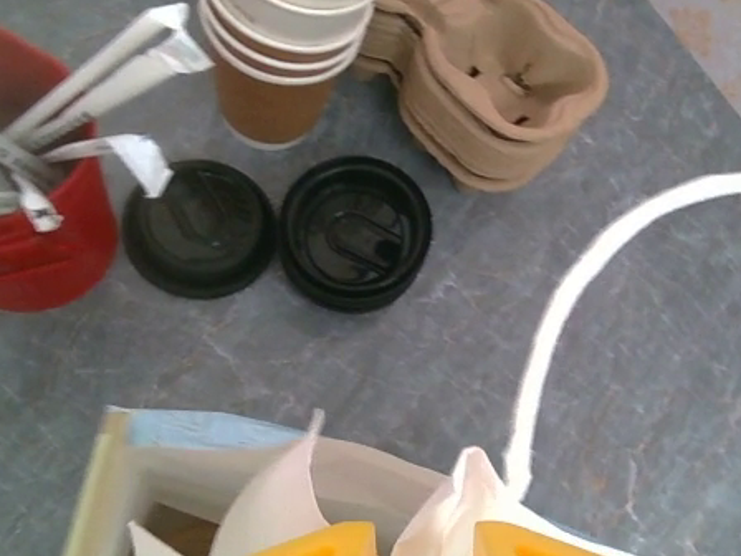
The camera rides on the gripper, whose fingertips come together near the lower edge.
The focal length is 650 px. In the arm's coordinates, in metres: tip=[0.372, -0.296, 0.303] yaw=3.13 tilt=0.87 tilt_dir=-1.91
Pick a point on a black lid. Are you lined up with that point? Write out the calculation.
Black lid: pixel (354, 215)
Going straight down, the gripper lands at: (240, 554)
Error right in the picture: about 0.048 m
Error up in the picture: about 0.195 m
Picture right, in the arm's axes = (cos(yaw), sin(yaw)) = (cos(3.13), sin(3.13)) = (-1.000, 0.012)
Picture up, in the arm's axes = (-sin(yaw), cos(yaw)) = (-0.012, -1.000)
Move = error right * picture right + error up * picture up = 0.048 * (-1.000, 0.012) + 0.195 * (-0.012, -1.000) = (-0.050, -0.194) m
New position = tip + move = (0.372, -0.296) + (-0.050, -0.194) = (0.322, -0.490) m
Distance to move = sqrt((-0.050)^2 + (-0.194)^2) = 0.200 m
Lined up (within 0.02 m)? 0.200 >= 0.02, so no
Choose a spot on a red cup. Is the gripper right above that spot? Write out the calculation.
Red cup: pixel (14, 267)
Going straight down, the gripper lands at: (240, 554)
Error right in the picture: about -0.117 m
Error up in the picture: about 0.121 m
Picture right, in the arm's axes = (cos(yaw), sin(yaw)) = (cos(3.13), sin(3.13)) = (-1.000, 0.012)
Picture up, in the arm's axes = (-sin(yaw), cos(yaw)) = (-0.012, -1.000)
Move = error right * picture right + error up * picture up = -0.117 * (-1.000, 0.012) + 0.121 * (-0.012, -1.000) = (0.116, -0.122) m
New position = tip + move = (0.372, -0.296) + (0.116, -0.122) = (0.488, -0.418) m
Distance to move = sqrt(0.116^2 + (-0.122)^2) = 0.168 m
Lined up (within 0.02 m)? 0.168 >= 0.02, so no
